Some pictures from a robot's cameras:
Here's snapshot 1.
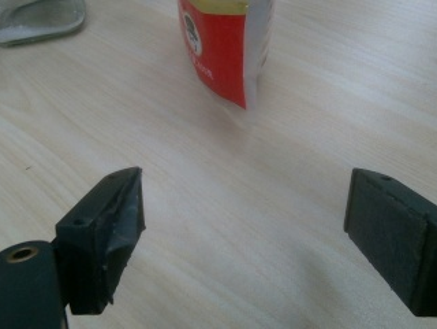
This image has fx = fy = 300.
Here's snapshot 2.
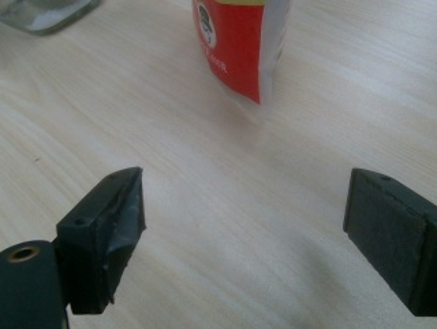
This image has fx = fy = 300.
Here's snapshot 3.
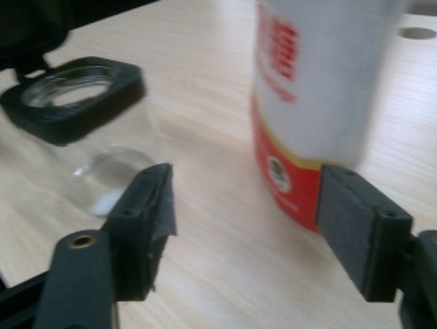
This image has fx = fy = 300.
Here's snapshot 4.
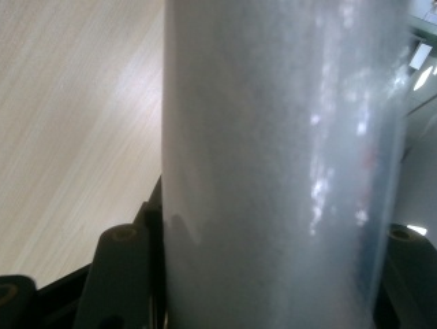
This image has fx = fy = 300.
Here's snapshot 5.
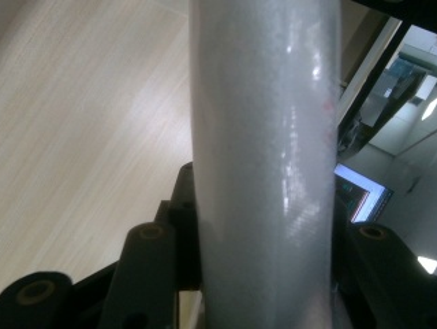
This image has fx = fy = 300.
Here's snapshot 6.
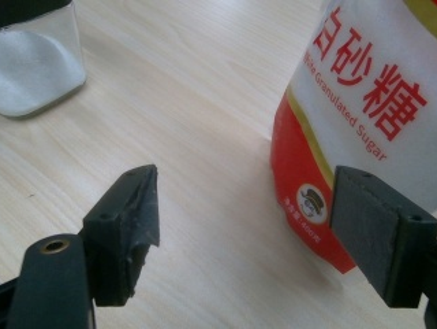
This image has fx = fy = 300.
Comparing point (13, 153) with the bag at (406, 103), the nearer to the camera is the bag at (406, 103).
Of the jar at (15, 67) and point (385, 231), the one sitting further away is the jar at (15, 67).
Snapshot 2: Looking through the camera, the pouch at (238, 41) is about 13.5 cm away.
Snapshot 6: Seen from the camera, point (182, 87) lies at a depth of 26.6 cm.
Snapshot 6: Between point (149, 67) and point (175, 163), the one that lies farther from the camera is point (149, 67).
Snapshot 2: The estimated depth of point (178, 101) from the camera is 17.4 cm.
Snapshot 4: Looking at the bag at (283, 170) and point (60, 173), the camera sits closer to the bag at (283, 170).
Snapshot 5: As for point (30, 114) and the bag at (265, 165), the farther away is point (30, 114).
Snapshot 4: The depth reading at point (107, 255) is 6.6 cm.
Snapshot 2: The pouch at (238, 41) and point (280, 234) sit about 8.8 cm from each other.
